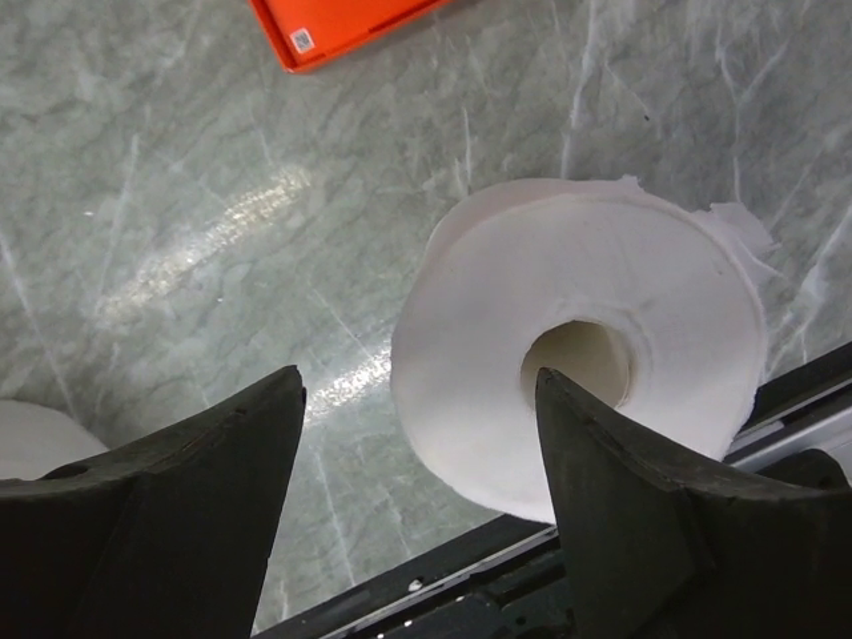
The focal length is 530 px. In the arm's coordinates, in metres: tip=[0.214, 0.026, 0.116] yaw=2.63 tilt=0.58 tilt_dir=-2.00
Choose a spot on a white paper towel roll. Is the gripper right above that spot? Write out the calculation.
White paper towel roll: pixel (599, 282)
Spot straight below the gripper: (421, 368)
Error right in the image: about 0.052 m
Error up in the image: about 0.027 m
Image right, in the arm's axes = (cos(yaw), sin(yaw)) = (cos(2.63), sin(2.63)) = (-0.872, 0.490)
Image up, in the arm's axes = (-sin(yaw), cos(yaw)) = (-0.490, -0.872)
Move = error right * image right + error up * image up = 0.052 * (-0.872, 0.490) + 0.027 * (-0.490, -0.872) = (-0.059, 0.002) m
Goal = tip + move = (0.214, 0.026) + (-0.059, 0.002) = (0.155, 0.028) m
Length of the move = sqrt((-0.059)^2 + 0.002^2) = 0.059 m
Lined up (within 0.02 m)? 0.059 >= 0.02, so no
